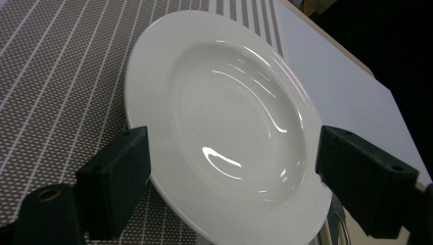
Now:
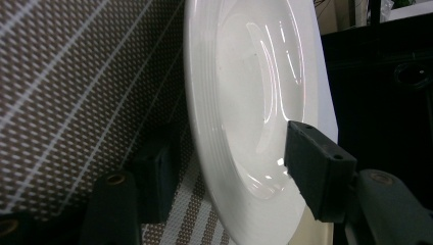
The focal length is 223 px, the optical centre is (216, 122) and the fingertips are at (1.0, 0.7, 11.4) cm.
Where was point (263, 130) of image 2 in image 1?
[264, 148]
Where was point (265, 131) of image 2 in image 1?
[265, 148]
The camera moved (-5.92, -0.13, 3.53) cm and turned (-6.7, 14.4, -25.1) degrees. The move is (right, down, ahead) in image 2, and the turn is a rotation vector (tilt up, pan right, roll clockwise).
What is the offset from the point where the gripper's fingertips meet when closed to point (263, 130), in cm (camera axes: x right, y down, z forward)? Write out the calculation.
Match in image 1: (264, 148)
Lens distortion: small
With the camera's turn undone = (264, 148) rotated by (6.7, -14.4, 25.1) degrees = (199, 128)
Disparity in x = 199 − 263 = -64 px
Pixels from centre = 199 − 216 = -17 px
Depth = (focal length × move right − pixels from centre × move ahead) ÷ disparity = (223 × (-5.92) − (-17) × 3.53) ÷ (-64) = (-1320.16 − (-60.01)) ÷ (-64) = -1260.15 ÷ (-64) = 19.7 cm
Right of the camera = (x − centre x) × depth ÷ focal length = (263 − 216) × 19.7 ÷ 223 = 4.2 cm
Down from the camera = (y − centre y) × depth ÷ focal length = (130 − 122) × 19.7 ÷ 223 = 0.7 cm
Offset = (right, down, depth) − fingertips = (4.2, 0.7, 19.7) − (1.0, 0.7, 11.4) = (3.2, 0.0, 8.3) cm
Would closing now pinch that exact spot? no
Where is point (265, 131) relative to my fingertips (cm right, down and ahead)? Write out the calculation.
Match in image 1: (265, 148)
Lens distortion: small
With the camera's turn undone = (265, 148) rotated by (6.7, -14.4, 25.1) degrees = (200, 128)
Disparity in x = 200 − 265 = -65 px
Pixels from centre = 200 − 216 = -16 px
Depth = (focal length × move right − pixels from centre × move ahead) ÷ disparity = (223 × (-5.92) − (-16) × 3.53) ÷ (-65) = (-1320.16 − (-56.48)) ÷ (-65) = -1263.68 ÷ (-65) = 19.4 cm
Right of the camera = (x − centre x) × depth ÷ focal length = (265 − 216) × 19.4 ÷ 223 = 4.3 cm
Down from the camera = (y − centre y) × depth ÷ focal length = (131 − 122) × 19.4 ÷ 223 = 0.8 cm
Offset = (right, down, depth) − fingertips = (4.3, 0.8, 19.4) − (1.0, 0.7, 11.4) = (3.3, 0.1, 8.0) cm
Would closing now pinch that exact spot? no
